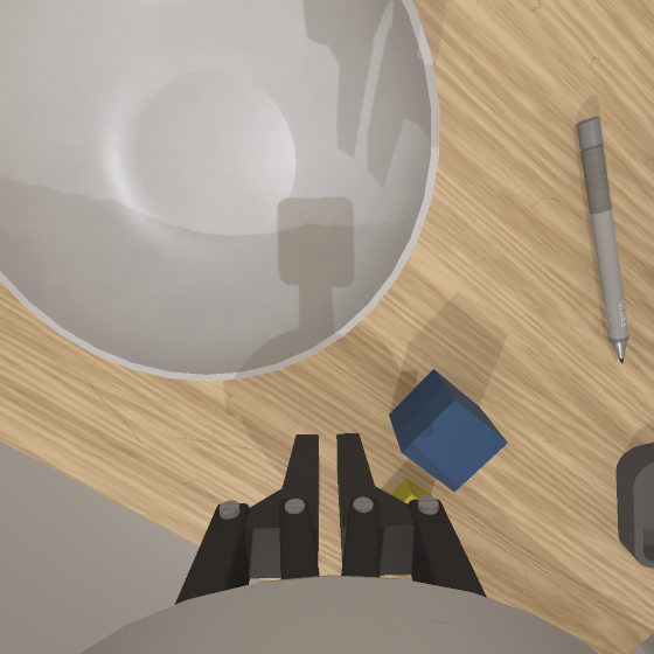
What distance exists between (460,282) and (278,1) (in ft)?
0.474

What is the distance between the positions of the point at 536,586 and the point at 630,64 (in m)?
0.303

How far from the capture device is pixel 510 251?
20.9 centimetres

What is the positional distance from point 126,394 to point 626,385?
0.907ft

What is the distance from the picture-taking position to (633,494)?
238 millimetres

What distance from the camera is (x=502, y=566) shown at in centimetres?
27.0

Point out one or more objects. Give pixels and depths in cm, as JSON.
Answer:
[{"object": "pen", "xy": [603, 231], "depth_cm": 19.9}, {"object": "bowl", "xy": [211, 173], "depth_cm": 19.0}, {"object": "cube", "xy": [445, 431], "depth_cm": 19.7}]

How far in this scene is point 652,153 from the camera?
197 millimetres

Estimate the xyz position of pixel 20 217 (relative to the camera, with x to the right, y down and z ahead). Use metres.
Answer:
(-0.125, -0.044, 0.170)

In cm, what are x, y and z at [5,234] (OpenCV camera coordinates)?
(-12.7, -3.7, 16.4)

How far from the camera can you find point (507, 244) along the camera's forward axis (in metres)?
0.207

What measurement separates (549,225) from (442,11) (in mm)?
108

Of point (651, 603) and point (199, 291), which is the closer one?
point (199, 291)

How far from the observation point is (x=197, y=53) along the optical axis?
0.175 m

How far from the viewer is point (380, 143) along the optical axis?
0.567 feet

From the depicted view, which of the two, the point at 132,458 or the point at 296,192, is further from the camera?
the point at 132,458

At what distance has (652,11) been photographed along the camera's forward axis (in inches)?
7.05

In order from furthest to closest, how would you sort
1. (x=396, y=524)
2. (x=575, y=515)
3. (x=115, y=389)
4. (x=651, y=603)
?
(x=651, y=603)
(x=575, y=515)
(x=115, y=389)
(x=396, y=524)
